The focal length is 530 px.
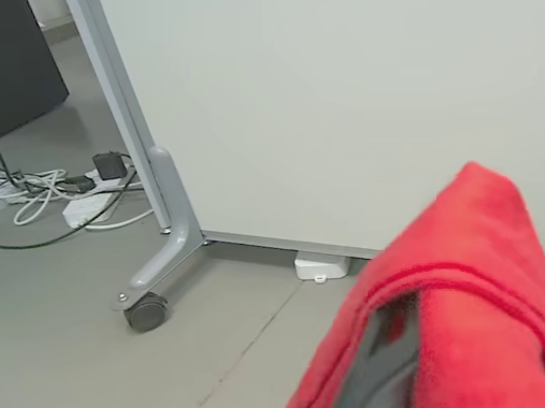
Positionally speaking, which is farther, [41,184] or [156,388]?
[41,184]

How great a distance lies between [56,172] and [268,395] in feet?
3.694

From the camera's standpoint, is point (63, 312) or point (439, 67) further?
point (63, 312)

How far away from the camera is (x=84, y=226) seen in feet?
4.269

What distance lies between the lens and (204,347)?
0.855m

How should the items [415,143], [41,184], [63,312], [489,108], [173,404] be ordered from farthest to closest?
[41,184]
[63,312]
[173,404]
[415,143]
[489,108]

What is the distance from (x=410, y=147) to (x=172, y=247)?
47.1 centimetres

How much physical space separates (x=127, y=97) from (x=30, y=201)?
0.670m

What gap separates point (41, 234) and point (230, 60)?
0.739 metres

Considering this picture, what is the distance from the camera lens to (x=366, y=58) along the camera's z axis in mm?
669

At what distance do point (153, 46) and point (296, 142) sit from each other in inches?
9.41

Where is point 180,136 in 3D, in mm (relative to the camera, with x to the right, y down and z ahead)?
(-137, -103, 911)

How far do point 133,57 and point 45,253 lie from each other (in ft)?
1.797

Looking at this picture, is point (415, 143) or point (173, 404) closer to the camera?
point (415, 143)

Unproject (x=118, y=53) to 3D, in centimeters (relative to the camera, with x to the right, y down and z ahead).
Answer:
(-21.5, -21.9, 88.3)

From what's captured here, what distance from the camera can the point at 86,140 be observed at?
1870mm

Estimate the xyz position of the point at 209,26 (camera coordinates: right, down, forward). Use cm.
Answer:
(-7.8, -23.4, 76.9)

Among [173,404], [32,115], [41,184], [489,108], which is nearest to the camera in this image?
[489,108]

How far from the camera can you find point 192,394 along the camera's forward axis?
774 mm

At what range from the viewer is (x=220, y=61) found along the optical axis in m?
0.793

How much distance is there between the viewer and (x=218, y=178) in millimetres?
919

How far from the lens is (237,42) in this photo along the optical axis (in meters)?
0.760

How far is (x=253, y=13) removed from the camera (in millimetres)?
724
